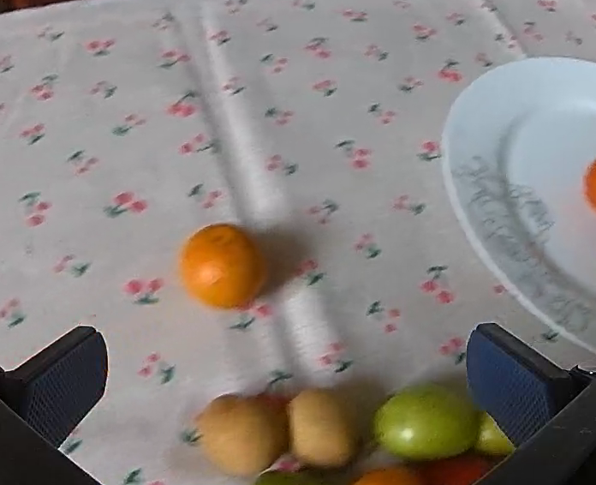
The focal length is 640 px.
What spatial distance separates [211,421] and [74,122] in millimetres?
171

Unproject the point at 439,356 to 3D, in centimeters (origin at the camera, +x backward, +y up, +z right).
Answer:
(-25.1, -4.6, 5.7)

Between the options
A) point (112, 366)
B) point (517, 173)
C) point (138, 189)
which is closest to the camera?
point (112, 366)

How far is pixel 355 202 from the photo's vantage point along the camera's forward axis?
0.292 meters

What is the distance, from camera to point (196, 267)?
23.9cm

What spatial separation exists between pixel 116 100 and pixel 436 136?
16.6 centimetres

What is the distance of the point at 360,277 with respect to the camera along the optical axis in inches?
10.61

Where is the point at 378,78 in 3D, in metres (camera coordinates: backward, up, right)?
(-0.341, 0.089, 0.044)

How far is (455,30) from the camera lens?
0.380 m

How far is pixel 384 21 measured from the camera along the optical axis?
0.372 metres

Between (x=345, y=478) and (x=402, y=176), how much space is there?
150 mm

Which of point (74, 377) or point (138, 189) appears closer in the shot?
point (74, 377)

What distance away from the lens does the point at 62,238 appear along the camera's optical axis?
26.3 cm

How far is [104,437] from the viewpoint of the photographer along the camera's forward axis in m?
0.217

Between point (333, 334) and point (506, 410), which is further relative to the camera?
point (333, 334)

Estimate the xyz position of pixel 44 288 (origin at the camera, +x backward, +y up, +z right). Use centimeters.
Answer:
(-24.8, -2.0, -10.4)

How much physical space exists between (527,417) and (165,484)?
0.471 ft

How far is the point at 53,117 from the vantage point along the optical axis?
0.301 metres

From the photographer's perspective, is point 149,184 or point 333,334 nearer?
point 333,334

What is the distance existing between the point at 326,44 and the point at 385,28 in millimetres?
44

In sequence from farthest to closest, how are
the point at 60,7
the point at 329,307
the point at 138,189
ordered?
the point at 60,7 → the point at 138,189 → the point at 329,307

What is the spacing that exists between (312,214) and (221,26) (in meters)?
0.138

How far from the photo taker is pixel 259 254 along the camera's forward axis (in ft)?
0.807
